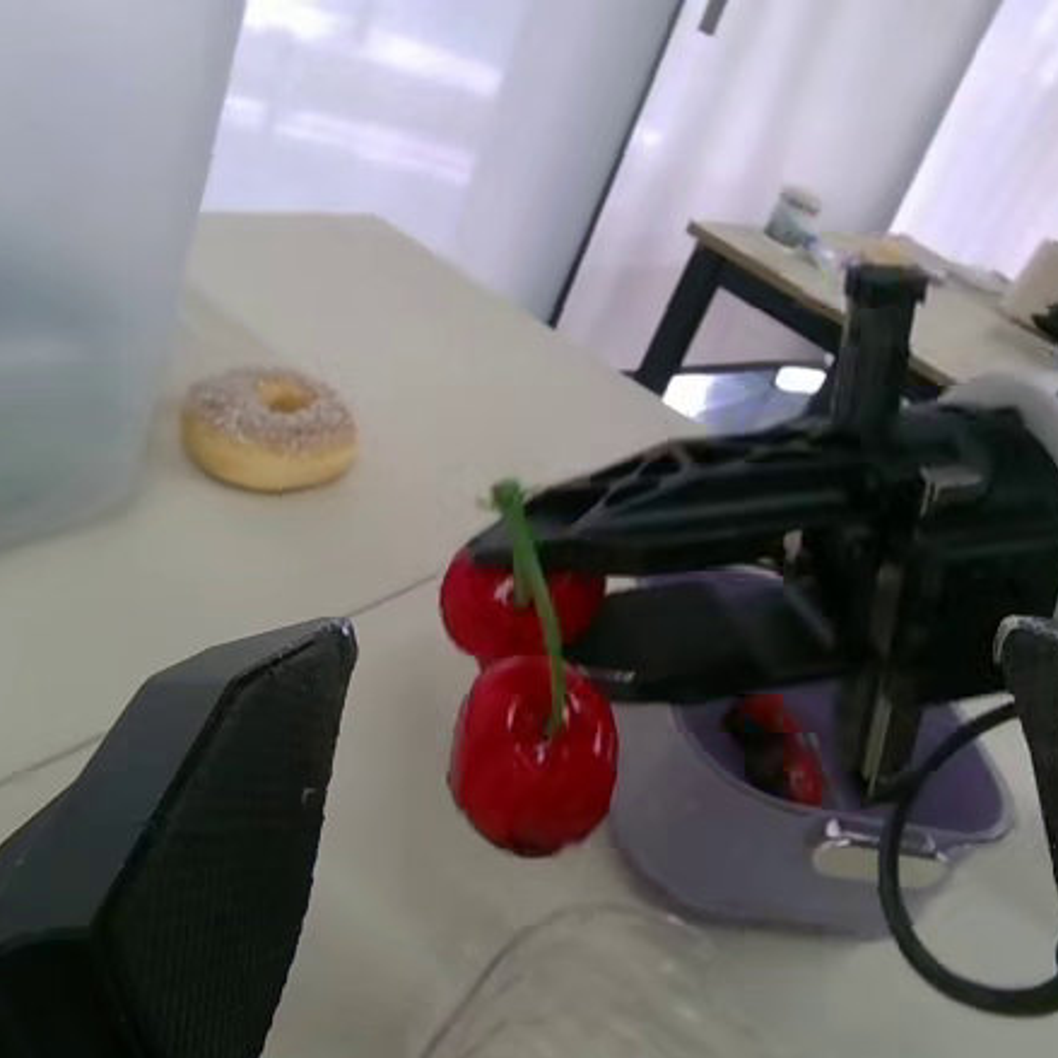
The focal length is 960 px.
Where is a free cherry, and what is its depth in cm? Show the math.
Location: (536, 760)
Edges: (523, 855), (546, 666)
Apparent span = √((546 − 523)² + (855 − 666)²) = 190 px
Actual span ≈ 2.8 cm
Distance from the camera = focal length × actual span / apparent span = 960 × 2.8 / 190 = 14.1 cm
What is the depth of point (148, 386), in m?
0.383
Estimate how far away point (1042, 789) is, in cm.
9.5
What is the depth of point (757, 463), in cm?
16.4
